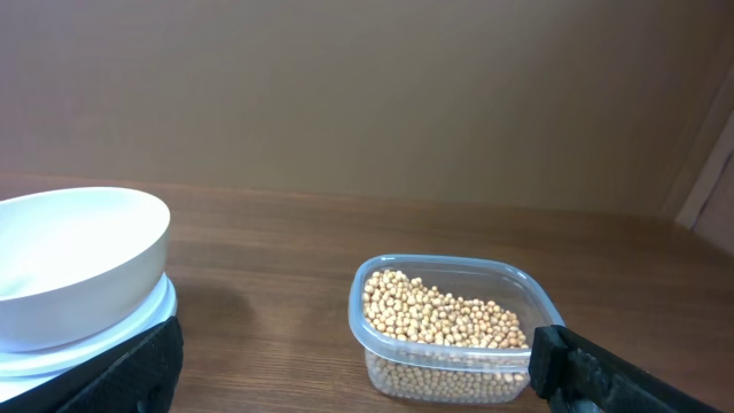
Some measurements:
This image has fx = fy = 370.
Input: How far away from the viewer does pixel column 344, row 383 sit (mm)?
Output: About 303 millimetres from the camera.
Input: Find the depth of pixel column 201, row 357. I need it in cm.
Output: About 31.7 centimetres from the camera.
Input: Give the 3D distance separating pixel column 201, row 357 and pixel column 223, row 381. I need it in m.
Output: My estimate is 0.034 metres.
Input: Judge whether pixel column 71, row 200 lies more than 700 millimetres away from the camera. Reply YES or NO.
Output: NO
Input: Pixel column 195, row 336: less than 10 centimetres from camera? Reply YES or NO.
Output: NO
